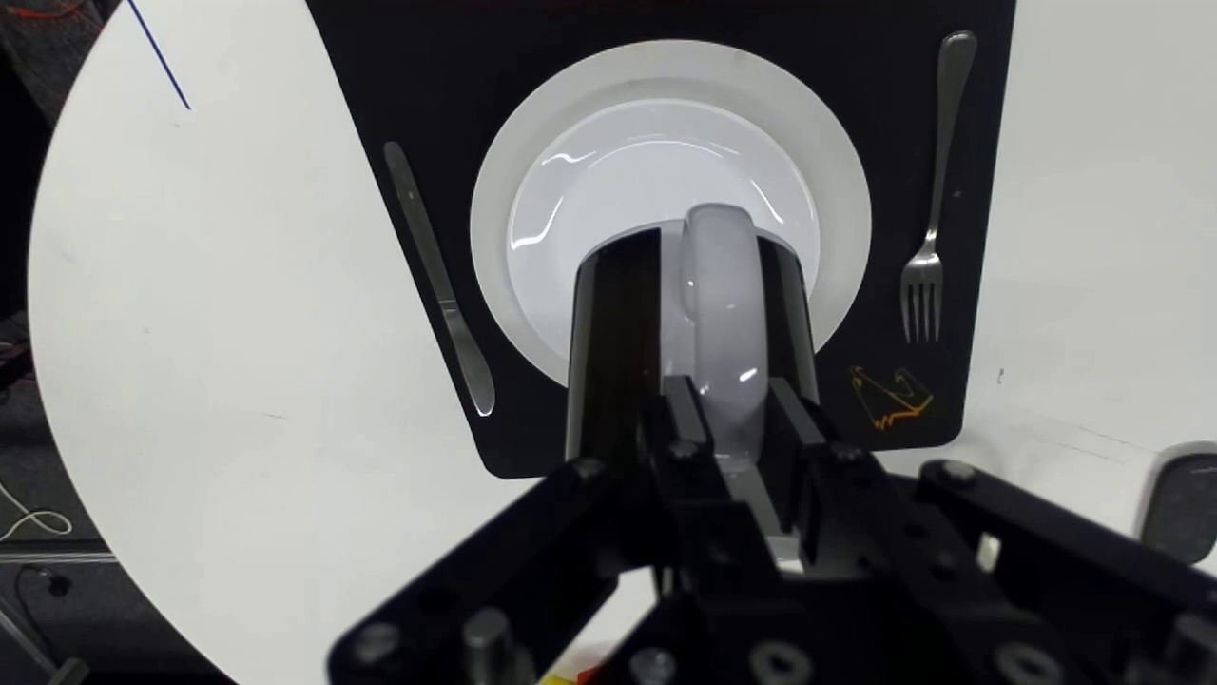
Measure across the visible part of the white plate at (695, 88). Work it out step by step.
Physical size ≈ 23.4 cm
Edges: (470, 232), (864, 175)
Size in the image = √((864 - 470)² + (232 - 175)²) = 398 px
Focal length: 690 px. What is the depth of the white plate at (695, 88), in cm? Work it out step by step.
Distance from the camera = focal length × physical size / size in the image = 690 × 23.4 / 398 = 40.6 cm
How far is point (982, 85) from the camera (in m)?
0.388
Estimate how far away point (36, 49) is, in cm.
118.4
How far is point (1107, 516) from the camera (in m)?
0.558
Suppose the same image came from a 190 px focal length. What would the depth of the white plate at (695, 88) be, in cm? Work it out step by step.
Distance from the camera = focal length × physical size / size in the image = 190 × 23.4 / 398 = 11.2 cm
